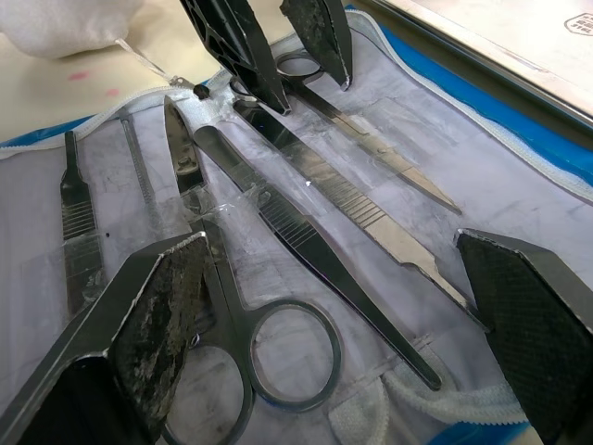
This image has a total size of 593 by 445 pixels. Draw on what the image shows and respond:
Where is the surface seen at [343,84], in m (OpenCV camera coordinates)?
(0.018, -0.053, 0.142)

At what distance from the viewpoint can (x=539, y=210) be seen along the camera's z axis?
100 millimetres

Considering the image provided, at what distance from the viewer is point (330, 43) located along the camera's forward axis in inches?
5.53

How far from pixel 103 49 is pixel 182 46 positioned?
42 millimetres

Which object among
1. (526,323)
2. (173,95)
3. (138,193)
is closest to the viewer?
(526,323)

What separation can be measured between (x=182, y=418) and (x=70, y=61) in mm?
180

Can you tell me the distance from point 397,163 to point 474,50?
6.9cm

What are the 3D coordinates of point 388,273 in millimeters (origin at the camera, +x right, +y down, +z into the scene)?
(24, 14, 96)

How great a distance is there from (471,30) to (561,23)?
0.136 ft

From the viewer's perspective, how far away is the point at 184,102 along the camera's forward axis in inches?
5.78

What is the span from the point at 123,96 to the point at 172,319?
11.7 cm

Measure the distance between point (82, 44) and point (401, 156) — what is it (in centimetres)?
16.7

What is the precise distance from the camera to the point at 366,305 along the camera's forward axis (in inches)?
3.57

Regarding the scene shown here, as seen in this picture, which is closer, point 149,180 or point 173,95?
point 149,180

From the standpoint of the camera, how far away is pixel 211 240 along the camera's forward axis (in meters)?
0.105

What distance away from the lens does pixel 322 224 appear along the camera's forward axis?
0.106 meters

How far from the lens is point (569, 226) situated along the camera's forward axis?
0.096 meters

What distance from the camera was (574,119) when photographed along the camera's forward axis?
0.117m

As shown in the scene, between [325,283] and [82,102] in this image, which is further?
[82,102]

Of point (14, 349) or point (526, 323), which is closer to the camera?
point (526, 323)

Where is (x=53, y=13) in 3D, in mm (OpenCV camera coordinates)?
(-116, -99, 173)

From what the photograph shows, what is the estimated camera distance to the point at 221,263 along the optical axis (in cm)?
10.1

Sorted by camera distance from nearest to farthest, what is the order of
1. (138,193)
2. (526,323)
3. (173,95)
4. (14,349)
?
1. (526,323)
2. (14,349)
3. (138,193)
4. (173,95)
